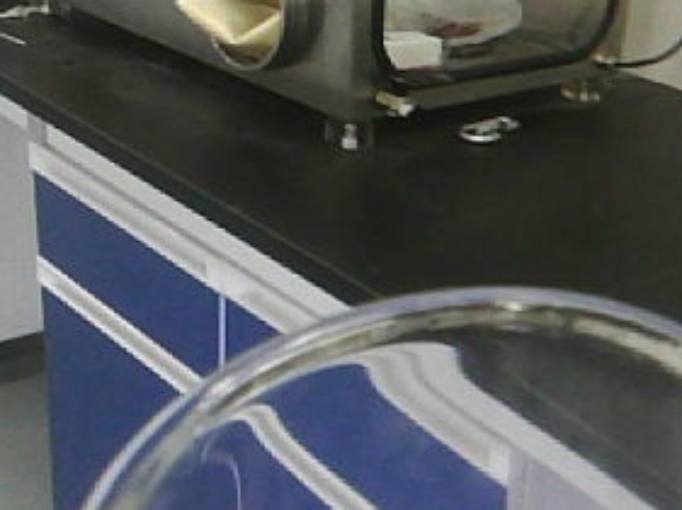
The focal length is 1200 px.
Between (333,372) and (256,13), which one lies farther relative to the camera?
(256,13)

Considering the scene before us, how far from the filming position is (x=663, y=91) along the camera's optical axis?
1.51m

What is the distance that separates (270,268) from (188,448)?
3.001 feet

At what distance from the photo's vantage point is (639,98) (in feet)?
4.81

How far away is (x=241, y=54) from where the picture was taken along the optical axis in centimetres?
121.9

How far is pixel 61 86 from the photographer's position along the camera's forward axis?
1.37m

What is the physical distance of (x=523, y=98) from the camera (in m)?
1.38

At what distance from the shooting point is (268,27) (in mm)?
1197

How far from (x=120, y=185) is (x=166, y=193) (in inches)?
4.20

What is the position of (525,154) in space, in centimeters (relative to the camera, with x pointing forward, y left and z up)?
(124.8, -19.3, 10.6)

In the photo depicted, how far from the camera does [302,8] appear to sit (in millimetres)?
1173

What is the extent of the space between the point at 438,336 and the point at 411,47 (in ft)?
3.68

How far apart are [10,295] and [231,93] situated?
34.99 inches

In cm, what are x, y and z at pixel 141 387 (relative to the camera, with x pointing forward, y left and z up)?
(131.4, 21.0, -14.2)

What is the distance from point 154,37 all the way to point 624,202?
0.58 metres

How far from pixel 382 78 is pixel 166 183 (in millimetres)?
230

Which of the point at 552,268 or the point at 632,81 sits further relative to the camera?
the point at 632,81

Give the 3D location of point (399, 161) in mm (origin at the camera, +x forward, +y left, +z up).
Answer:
(1212, -59, 94)

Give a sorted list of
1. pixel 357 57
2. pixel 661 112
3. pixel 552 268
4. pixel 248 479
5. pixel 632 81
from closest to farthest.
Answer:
pixel 248 479 → pixel 552 268 → pixel 357 57 → pixel 661 112 → pixel 632 81

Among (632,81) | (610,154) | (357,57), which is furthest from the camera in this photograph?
(632,81)

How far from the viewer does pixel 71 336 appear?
1.43 metres

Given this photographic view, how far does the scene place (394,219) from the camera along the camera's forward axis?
1066 millimetres

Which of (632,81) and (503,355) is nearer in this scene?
(503,355)
